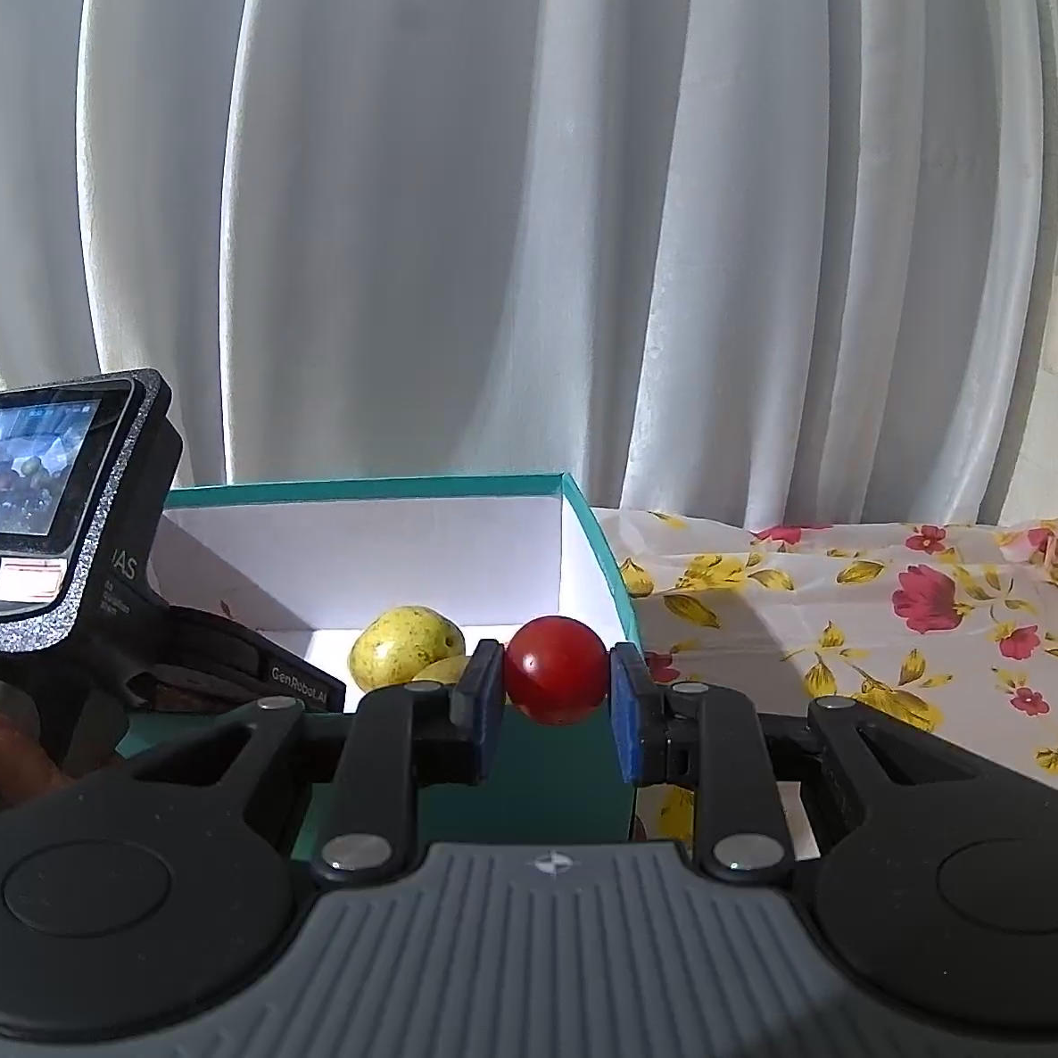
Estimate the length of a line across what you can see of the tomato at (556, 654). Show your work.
Physical size ≈ 2.3 cm
Edges: (556, 615), (556, 724)
Size in pixels = 724 - 615 = 109 px
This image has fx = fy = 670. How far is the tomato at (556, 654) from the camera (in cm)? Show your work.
Depth = focal length * physical size / size in pixels = 670 * 2.3 / 109 = 14.1 cm
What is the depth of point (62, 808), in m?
0.052
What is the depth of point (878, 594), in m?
0.465
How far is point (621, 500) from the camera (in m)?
0.582
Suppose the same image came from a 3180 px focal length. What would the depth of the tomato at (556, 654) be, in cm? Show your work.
Depth = focal length * physical size / size in pixels = 3180 * 2.3 / 109 = 67.1 cm
